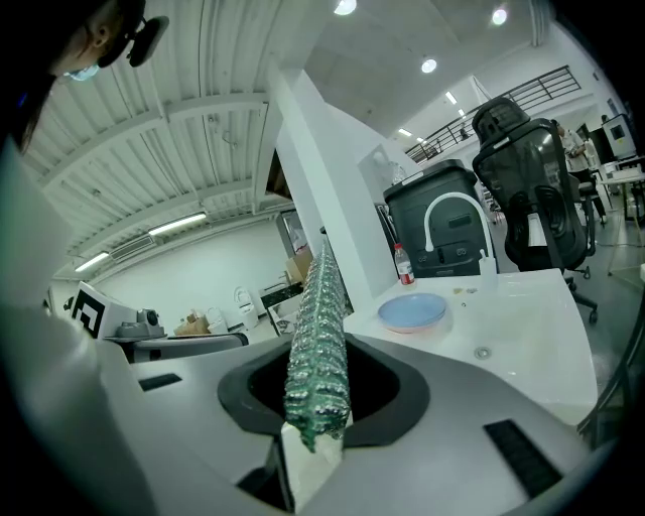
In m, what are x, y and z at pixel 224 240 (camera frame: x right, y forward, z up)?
(-2.660, 3.595, 0.525)

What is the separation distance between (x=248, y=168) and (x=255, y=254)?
7.142ft

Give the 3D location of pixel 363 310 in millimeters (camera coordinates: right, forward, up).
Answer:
(169, 639, -223)

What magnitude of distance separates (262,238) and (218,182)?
1.87 meters

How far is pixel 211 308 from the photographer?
3246 mm

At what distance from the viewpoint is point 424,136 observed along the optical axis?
4.03 m

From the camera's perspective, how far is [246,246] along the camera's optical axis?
12.387 feet

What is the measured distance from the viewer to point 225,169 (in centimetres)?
207.4

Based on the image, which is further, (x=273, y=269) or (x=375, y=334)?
(x=273, y=269)

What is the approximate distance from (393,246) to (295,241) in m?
1.72

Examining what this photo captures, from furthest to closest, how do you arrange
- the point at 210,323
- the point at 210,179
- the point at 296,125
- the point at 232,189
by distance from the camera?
the point at 210,323 → the point at 232,189 → the point at 210,179 → the point at 296,125

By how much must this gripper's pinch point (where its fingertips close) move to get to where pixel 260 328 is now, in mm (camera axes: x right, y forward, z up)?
(-1459, 3059, -1499)

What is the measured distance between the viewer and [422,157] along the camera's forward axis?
14.264ft

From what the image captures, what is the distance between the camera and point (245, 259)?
3.74 meters

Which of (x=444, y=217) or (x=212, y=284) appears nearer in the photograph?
(x=444, y=217)

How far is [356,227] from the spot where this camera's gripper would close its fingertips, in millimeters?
697

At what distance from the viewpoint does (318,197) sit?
2.817 feet

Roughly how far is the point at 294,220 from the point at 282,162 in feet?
3.40

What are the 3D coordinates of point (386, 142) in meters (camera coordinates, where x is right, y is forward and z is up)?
(1.257, 2.527, 2.398)

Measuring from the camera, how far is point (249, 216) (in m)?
3.79

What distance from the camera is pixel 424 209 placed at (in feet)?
2.47

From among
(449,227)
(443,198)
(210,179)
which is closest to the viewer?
(443,198)

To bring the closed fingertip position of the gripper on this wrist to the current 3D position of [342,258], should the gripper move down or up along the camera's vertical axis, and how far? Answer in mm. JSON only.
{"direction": "up", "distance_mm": 62}

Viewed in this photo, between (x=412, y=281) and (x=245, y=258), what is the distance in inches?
156.41

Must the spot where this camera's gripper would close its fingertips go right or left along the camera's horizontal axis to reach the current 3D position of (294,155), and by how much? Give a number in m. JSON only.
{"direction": "left", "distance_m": 0.324}

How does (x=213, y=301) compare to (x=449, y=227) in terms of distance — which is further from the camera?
(x=213, y=301)

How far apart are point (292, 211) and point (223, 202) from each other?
179.7 centimetres
